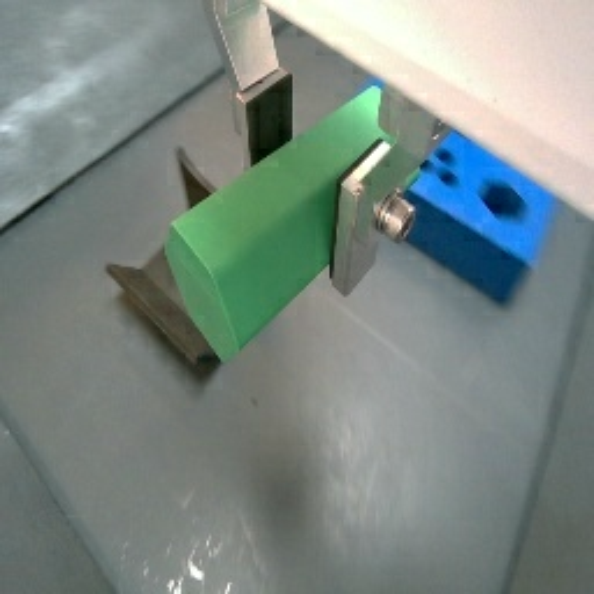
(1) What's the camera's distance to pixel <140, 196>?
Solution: Approx. 42.6 centimetres
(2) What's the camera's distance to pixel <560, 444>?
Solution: Approx. 28.2 centimetres
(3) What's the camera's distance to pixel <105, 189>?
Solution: Approx. 43.2 centimetres
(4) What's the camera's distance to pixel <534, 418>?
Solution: Approx. 30.4 centimetres
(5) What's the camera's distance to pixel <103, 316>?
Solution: Approx. 35.0 centimetres
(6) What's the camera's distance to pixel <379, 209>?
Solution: Approx. 11.7 centimetres
